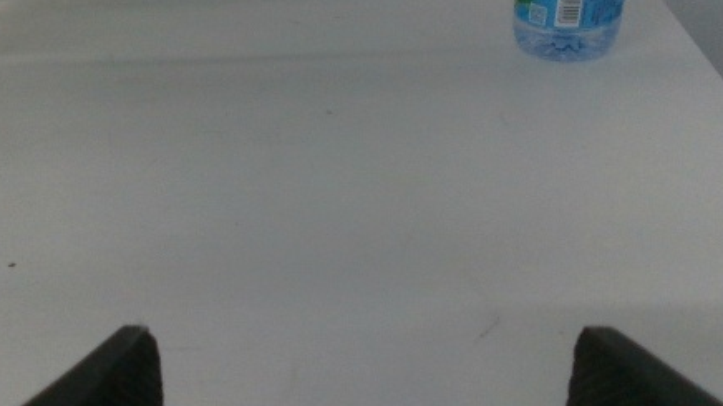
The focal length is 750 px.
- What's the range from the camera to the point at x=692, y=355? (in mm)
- 287 mm.
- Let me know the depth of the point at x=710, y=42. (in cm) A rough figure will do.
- 66 cm.
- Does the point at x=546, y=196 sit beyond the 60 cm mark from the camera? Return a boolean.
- False
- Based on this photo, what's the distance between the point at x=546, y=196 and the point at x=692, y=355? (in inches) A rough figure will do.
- 4 in.
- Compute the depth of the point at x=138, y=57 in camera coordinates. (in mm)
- 500 mm.
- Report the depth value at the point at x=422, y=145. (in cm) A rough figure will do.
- 40 cm.
